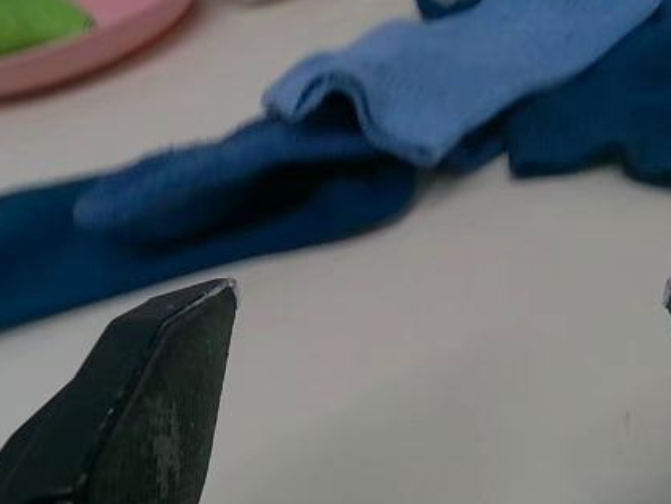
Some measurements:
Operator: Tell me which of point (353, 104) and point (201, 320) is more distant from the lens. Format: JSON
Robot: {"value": "point (353, 104)"}
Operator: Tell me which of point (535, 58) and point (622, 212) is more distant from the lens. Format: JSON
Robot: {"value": "point (535, 58)"}
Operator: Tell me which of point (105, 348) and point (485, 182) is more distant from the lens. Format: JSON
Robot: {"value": "point (485, 182)"}
